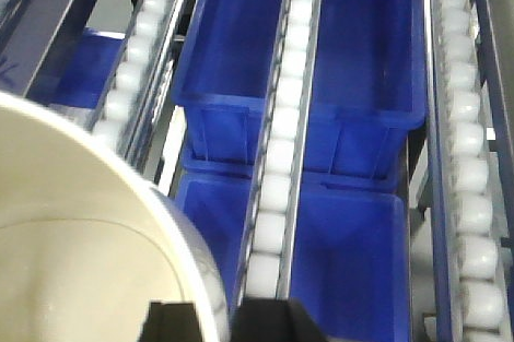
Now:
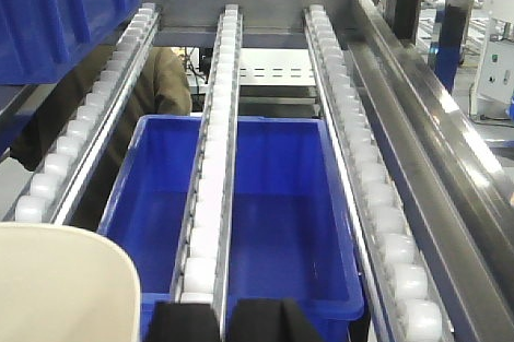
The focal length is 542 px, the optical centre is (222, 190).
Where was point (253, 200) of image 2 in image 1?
[332, 2]
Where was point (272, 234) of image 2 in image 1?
[348, 40]
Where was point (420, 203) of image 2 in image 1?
[494, 28]
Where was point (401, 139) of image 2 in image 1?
out of view
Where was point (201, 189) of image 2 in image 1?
[292, 10]
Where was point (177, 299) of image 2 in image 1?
[271, 111]
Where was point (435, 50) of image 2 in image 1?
out of view
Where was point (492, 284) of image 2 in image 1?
out of view
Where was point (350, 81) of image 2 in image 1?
out of view
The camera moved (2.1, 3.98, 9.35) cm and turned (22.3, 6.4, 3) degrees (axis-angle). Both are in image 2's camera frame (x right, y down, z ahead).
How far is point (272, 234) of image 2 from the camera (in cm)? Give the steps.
Same point in image 1: (348, 40)
Lens distortion: small
Corrected for the turn = (348, 40) rotated by (-22.3, -6.4, -3) degrees = (280, 251)
Disparity in y = 251 − 234 = 17 px
Pixels from centre = 251 − 190 = 61 px
Depth = (focal length × move down − pixels from centre × move ahead) ÷ disparity = (542 × 3.98 − 61 × 9.35) ÷ 17 = (2157.16 − 570.35) ÷ 17 = 1586.81 ÷ 17 = 93.3 cm
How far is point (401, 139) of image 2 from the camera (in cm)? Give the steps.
Same point in image 1: out of view, so can't triangulate
Depth by eye ≈ 57.9 cm
